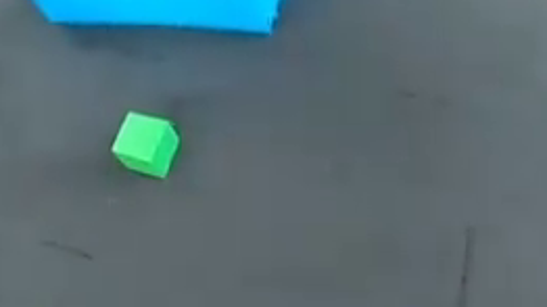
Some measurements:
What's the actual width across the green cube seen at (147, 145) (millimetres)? It measures about 40 mm.
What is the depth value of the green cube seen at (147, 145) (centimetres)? Close to 27.4 cm.
